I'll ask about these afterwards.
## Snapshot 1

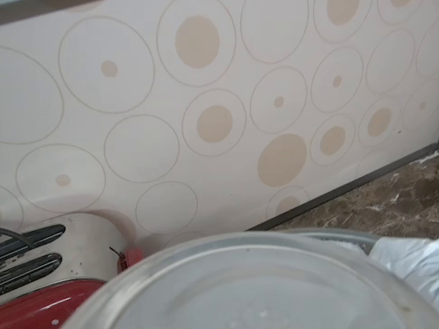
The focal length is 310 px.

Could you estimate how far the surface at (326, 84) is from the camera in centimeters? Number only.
51.7
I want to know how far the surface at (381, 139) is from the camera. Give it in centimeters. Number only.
62.9
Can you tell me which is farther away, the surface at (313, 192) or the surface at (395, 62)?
surface at (313, 192)
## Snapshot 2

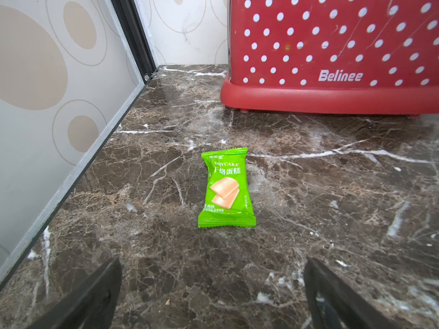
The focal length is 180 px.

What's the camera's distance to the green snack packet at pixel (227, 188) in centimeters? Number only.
18.4
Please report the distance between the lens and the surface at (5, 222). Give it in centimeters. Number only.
21.0
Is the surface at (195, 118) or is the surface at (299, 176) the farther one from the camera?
surface at (195, 118)
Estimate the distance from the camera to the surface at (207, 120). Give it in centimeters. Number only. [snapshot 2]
27.2
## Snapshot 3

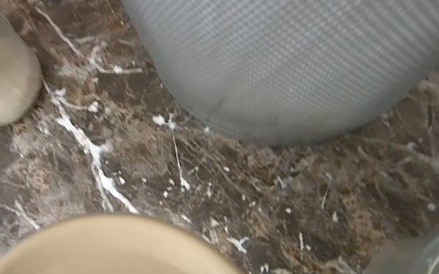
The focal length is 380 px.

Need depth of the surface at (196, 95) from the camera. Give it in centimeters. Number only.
26.4
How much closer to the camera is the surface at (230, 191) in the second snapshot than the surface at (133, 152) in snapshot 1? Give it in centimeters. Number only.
28.3
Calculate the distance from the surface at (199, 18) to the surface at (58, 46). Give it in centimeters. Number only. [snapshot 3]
23.6
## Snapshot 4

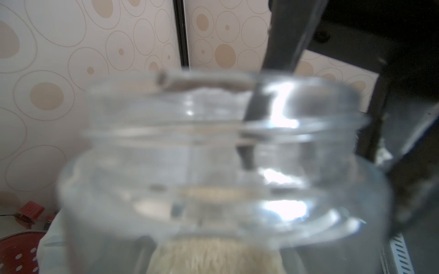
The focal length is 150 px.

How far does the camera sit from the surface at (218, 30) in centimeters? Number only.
64.9
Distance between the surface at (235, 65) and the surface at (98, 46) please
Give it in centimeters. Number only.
52.6
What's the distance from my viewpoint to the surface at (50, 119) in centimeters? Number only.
35.4
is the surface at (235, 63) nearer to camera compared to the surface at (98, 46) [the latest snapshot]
no
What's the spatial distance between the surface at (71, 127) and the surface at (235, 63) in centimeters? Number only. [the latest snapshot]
64.4
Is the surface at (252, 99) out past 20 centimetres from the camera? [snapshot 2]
yes
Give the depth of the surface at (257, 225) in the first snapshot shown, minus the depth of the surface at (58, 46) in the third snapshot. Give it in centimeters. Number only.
26.5
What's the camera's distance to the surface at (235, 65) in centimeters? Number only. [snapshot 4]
73.1
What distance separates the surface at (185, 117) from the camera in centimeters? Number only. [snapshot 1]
46.7
